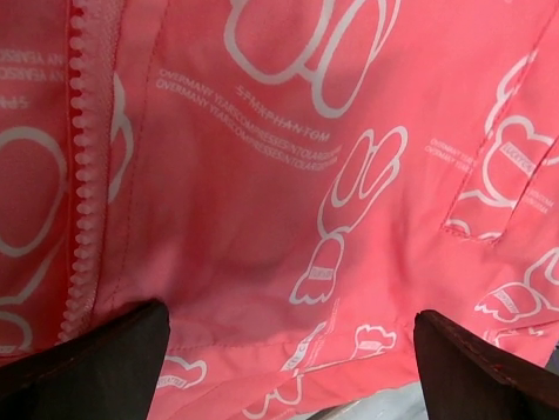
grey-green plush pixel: no grey-green plush visible
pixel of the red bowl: no red bowl visible
